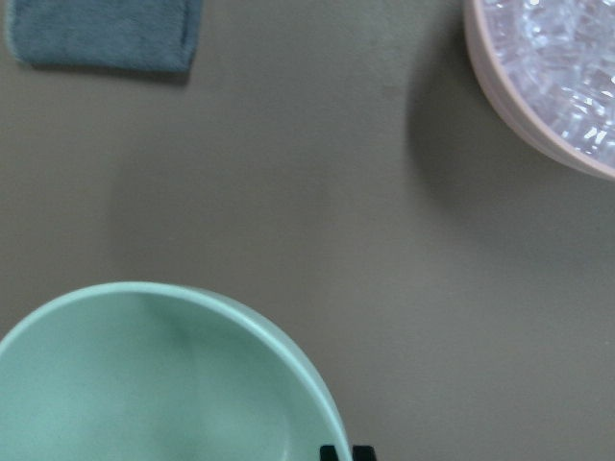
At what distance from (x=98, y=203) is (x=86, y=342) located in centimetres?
15.5

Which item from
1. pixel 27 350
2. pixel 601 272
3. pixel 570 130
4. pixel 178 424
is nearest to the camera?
pixel 27 350

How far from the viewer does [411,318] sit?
30.1 centimetres

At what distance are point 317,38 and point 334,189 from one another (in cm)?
10.1

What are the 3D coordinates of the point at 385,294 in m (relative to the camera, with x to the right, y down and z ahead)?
(0.052, 0.044, 0.301)

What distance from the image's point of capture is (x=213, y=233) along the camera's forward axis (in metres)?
0.305

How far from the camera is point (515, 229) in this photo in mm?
295

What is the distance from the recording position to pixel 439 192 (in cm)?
29.6

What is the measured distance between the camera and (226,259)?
305mm

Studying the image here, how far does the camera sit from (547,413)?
299 millimetres

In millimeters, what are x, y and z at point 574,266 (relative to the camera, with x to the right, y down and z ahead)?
(176, 25, 294)

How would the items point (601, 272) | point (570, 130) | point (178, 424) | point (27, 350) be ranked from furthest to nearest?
1. point (601, 272)
2. point (570, 130)
3. point (178, 424)
4. point (27, 350)

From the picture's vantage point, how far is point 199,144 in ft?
0.993

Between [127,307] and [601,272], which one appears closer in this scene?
[127,307]

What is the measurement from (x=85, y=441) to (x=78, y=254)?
15.9cm

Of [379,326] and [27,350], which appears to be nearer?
[27,350]

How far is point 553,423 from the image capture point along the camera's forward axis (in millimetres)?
299

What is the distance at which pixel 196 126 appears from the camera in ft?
0.992

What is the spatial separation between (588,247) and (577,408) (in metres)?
0.109

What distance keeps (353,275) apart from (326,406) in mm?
147

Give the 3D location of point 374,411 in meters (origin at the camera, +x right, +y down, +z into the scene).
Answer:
(0.045, 0.125, 0.304)

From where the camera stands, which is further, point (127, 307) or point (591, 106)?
point (591, 106)

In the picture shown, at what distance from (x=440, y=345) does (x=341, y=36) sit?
0.713ft
